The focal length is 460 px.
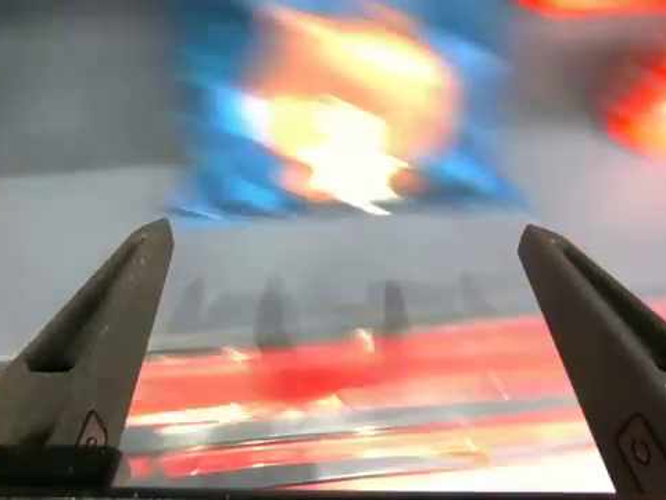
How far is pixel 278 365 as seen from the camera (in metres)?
0.234

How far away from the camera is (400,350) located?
23.9 centimetres

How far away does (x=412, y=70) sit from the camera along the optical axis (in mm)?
223

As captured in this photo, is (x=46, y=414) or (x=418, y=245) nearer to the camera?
(x=46, y=414)

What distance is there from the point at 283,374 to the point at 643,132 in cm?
27.1

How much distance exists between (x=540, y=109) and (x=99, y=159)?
30.6 cm

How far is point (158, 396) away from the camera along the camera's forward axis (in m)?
0.233

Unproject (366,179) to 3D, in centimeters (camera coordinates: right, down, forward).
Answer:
(1.9, -4.0, 26.2)

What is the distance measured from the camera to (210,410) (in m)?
0.236

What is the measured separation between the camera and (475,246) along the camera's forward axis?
263mm

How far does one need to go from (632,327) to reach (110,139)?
31.6 cm

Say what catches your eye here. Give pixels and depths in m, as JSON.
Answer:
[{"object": "blue bag", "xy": [333, 113], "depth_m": 0.229}]

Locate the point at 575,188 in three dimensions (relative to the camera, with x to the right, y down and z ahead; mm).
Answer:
(150, -38, 289)

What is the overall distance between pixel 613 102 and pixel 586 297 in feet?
0.983

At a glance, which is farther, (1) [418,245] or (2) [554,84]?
(2) [554,84]

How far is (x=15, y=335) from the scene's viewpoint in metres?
0.234

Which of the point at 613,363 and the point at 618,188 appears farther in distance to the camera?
the point at 618,188

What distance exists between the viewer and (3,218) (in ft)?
0.898
